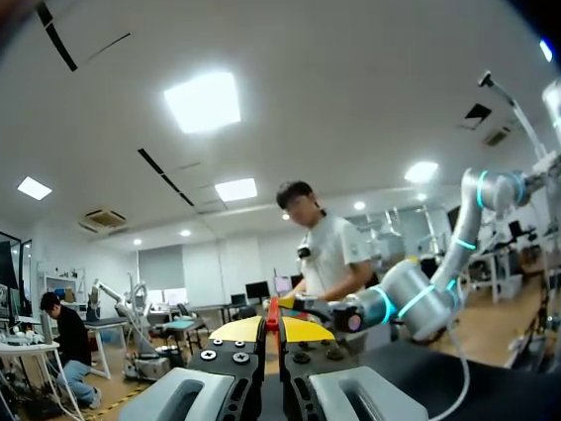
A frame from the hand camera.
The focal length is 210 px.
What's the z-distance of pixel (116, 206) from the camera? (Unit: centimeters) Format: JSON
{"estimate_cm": 265.9}
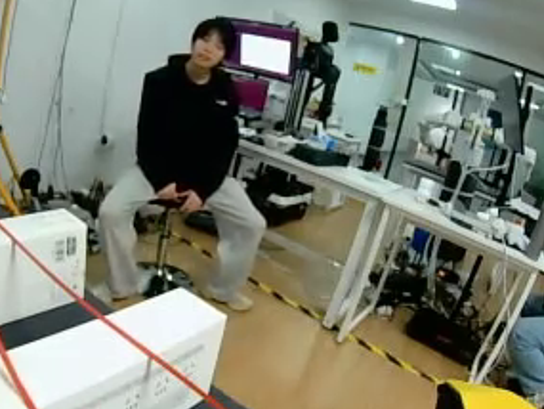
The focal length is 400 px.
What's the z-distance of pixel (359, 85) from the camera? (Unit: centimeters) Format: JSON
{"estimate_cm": 558.6}
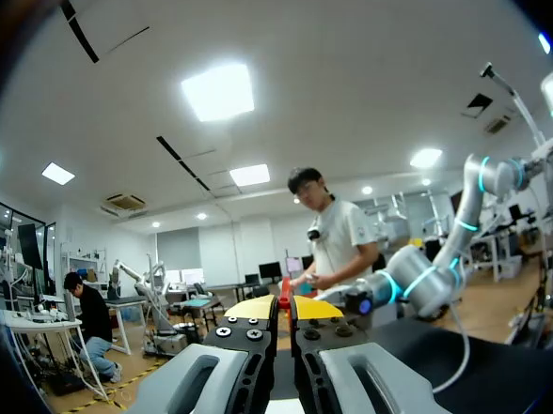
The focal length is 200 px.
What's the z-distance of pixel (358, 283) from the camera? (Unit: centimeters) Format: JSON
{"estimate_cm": 45.7}
